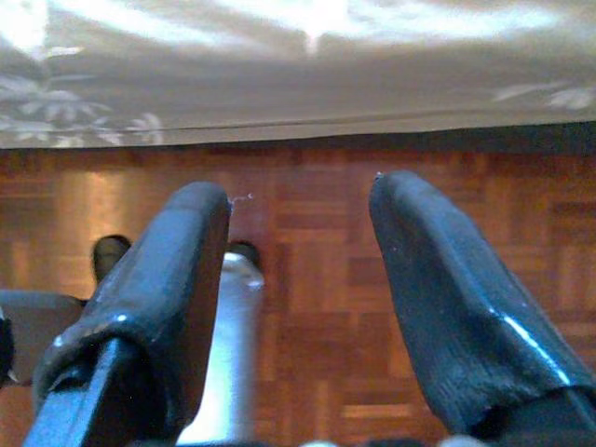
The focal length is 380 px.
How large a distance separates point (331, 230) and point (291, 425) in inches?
15.37

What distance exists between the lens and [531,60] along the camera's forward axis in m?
0.331

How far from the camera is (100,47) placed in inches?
11.64

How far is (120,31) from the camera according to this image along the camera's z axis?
0.921 feet

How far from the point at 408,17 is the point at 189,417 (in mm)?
296

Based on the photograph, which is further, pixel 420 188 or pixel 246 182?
pixel 246 182

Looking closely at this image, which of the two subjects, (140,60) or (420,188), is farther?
(140,60)

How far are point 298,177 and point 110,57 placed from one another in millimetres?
412

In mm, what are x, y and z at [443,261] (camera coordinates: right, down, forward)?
(26, 7, 63)

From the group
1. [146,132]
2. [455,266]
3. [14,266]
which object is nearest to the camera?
[455,266]

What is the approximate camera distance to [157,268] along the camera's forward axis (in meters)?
0.061

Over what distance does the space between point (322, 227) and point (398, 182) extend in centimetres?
60.6

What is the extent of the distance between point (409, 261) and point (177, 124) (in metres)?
0.414

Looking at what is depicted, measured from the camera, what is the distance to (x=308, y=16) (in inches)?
10.70

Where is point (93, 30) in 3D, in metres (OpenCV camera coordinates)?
(-0.152, -0.145, 0.280)

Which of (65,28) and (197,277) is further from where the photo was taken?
(65,28)

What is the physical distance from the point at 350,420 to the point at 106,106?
27.36 inches

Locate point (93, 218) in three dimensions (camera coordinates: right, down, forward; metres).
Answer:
(-0.358, -0.005, 0.662)

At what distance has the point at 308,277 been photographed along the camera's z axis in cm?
70.1

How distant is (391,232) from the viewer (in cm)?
8.6

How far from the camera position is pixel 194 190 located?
0.083 m

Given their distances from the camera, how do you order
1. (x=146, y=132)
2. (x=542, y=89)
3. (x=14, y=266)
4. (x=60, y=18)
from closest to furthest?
(x=60, y=18)
(x=542, y=89)
(x=146, y=132)
(x=14, y=266)

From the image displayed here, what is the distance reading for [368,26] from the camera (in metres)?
0.280
